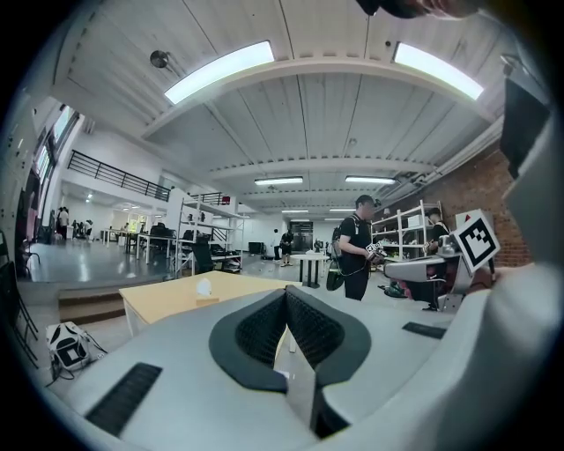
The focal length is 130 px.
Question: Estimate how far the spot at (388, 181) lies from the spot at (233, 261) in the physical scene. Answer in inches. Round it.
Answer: 186 in

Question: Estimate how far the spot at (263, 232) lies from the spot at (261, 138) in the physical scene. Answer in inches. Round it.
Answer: 167 in

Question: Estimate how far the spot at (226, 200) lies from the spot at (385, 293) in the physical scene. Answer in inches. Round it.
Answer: 288 in

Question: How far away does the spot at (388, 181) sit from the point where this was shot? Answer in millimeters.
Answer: 2508 mm

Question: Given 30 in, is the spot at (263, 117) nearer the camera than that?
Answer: no

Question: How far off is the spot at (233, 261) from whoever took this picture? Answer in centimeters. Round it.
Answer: 396 cm

